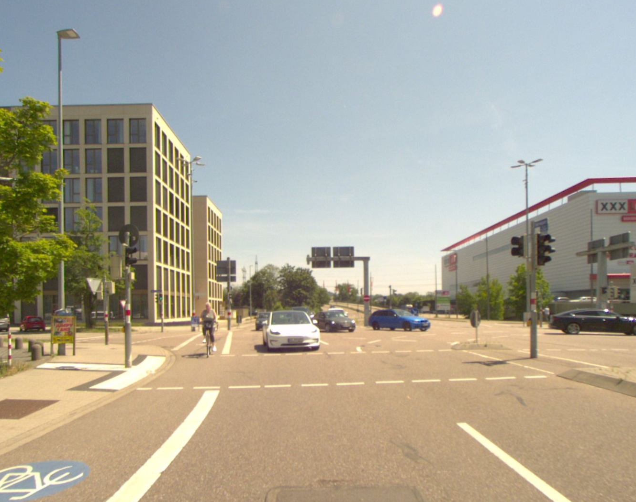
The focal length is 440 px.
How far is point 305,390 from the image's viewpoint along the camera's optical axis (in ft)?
27.1

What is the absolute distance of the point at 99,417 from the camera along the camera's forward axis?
6.32 metres

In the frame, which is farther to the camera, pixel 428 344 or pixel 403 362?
pixel 428 344

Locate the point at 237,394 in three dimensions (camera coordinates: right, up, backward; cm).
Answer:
(-157, -275, -797)

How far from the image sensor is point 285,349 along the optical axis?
1433 centimetres

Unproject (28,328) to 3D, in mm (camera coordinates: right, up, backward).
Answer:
(-26890, -7195, -38654)

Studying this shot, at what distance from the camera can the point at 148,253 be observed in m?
52.3

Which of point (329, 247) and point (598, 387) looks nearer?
point (598, 387)

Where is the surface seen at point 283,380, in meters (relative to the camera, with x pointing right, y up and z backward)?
(-0.81, -2.93, -9.46)

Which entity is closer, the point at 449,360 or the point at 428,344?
the point at 449,360

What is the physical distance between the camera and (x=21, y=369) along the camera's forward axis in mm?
10073

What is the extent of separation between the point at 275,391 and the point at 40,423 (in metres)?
3.96

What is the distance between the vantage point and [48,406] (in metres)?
6.98

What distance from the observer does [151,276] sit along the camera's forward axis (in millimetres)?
51372

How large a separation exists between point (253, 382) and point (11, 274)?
6.81 m

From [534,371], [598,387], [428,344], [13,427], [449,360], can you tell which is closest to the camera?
[13,427]

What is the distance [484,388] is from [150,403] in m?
6.07

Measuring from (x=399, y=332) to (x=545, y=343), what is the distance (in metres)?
8.82

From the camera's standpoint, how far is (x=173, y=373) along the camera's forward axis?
1084 centimetres

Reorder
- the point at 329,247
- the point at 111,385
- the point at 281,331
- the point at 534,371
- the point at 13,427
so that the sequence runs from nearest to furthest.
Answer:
the point at 13,427 < the point at 111,385 < the point at 534,371 < the point at 281,331 < the point at 329,247

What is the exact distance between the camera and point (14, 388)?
819 cm

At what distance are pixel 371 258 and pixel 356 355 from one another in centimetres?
2375

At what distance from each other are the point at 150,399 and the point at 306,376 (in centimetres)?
363
